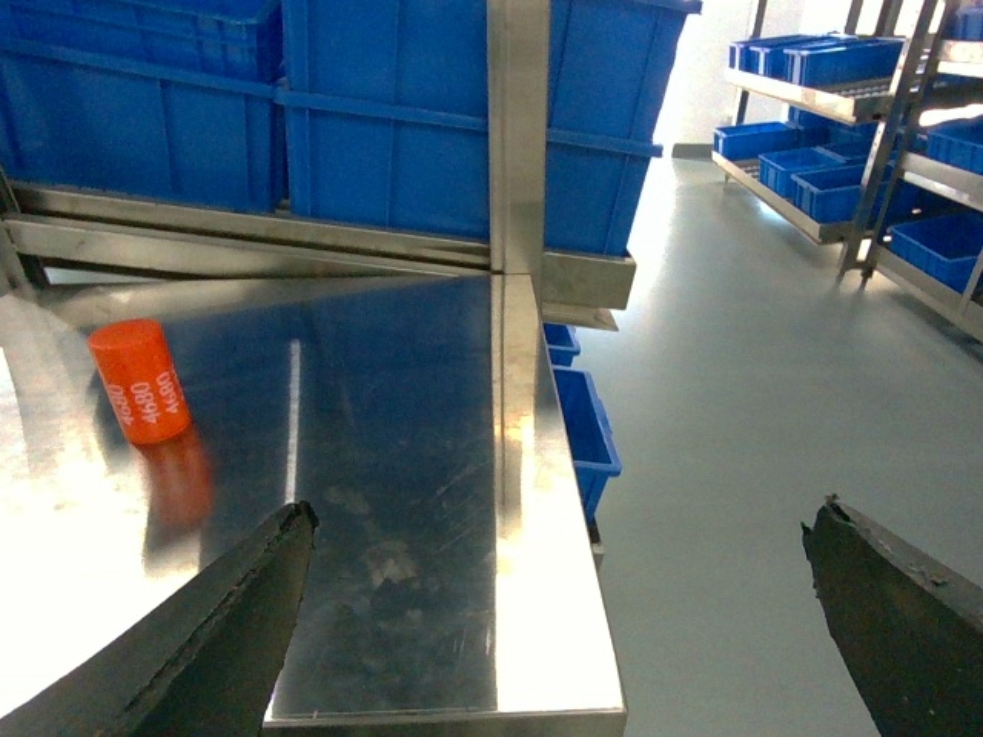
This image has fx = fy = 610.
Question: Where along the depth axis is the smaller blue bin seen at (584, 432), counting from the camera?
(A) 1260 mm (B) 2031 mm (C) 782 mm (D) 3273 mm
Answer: A

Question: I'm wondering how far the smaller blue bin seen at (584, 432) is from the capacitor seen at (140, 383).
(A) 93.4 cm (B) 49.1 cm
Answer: A

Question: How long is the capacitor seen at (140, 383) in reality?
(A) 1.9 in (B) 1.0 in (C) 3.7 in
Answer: C

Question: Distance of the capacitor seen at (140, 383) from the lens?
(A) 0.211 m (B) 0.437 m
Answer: B

